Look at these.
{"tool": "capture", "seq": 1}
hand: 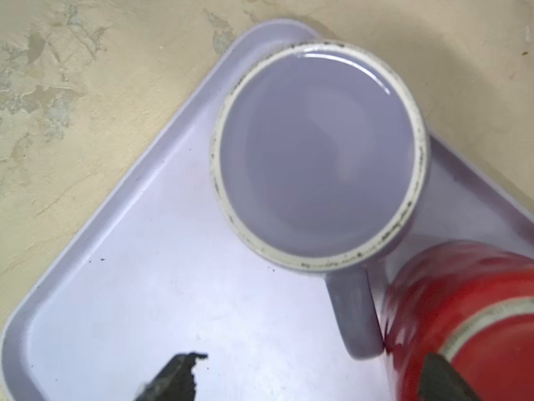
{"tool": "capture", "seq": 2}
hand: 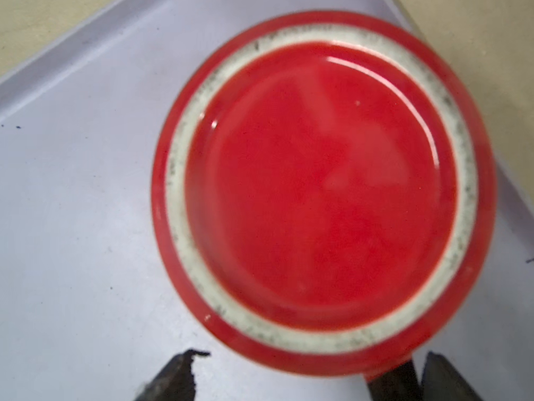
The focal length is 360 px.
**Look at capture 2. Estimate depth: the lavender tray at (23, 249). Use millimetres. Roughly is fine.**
189 mm.

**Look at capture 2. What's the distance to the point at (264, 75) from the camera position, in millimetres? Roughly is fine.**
100 mm.

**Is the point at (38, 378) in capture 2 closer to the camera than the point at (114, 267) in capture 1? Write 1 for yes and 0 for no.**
1

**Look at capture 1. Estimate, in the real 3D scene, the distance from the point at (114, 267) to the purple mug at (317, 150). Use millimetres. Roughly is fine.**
168 mm.

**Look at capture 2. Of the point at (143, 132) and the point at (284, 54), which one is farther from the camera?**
The point at (143, 132).

